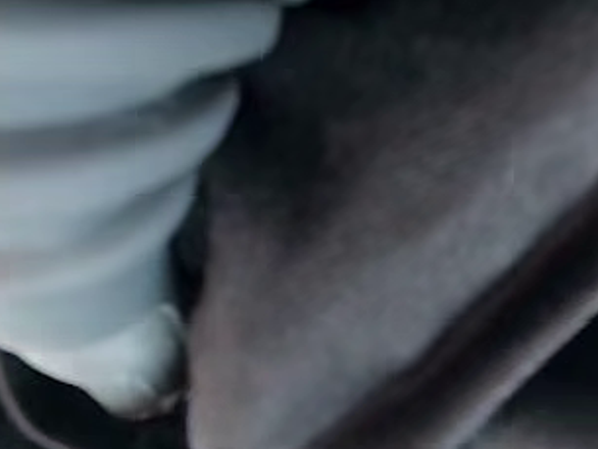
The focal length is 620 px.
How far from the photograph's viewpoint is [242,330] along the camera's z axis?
67mm

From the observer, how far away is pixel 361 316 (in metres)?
0.07

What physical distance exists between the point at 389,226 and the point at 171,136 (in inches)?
0.94

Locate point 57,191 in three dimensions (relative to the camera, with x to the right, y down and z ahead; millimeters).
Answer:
(-24, -3, 65)

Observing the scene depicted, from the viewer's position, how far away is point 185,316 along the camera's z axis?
0.08 m

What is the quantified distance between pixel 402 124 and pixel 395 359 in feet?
0.08

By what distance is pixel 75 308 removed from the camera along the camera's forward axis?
7.2 centimetres

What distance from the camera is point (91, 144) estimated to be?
65 millimetres

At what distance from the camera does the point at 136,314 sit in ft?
0.25

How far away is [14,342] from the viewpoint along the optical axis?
73mm

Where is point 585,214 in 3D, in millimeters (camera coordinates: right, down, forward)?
(32, -1, 69)

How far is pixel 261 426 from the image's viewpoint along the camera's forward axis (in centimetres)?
6.8

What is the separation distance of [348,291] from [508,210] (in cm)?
2.0

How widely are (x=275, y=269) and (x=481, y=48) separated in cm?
3.1

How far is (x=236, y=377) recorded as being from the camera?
0.221ft

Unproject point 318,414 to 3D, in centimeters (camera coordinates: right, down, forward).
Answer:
(0.2, 2.2, 6.9)

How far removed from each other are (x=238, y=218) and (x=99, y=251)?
0.051 ft

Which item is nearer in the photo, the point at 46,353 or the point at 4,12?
the point at 4,12

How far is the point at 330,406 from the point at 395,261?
0.061 ft
